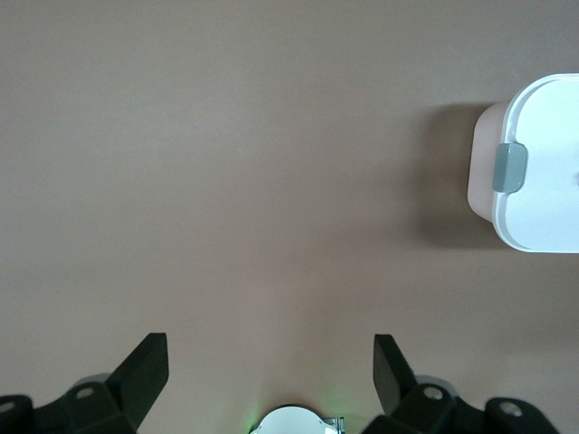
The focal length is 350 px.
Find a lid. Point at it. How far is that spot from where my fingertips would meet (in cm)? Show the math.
Where the fingertips would meet: pixel (270, 353), depth ≈ 16.4 cm
Lid: pixel (536, 183), depth ≈ 47.0 cm
Forward = object depth − fingertip depth = 47.0 − 16.4 = 30.6 cm
Right of the fingertips ≈ 34.0 cm
Down from the fingertips ≈ -11.3 cm
Total distance = √(forward² + right² + down²) = √(30.6² + 34.0² + (-11.3)²) = 47.1 cm
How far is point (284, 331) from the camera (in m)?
0.685
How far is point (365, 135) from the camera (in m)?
0.604
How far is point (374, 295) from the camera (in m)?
0.667
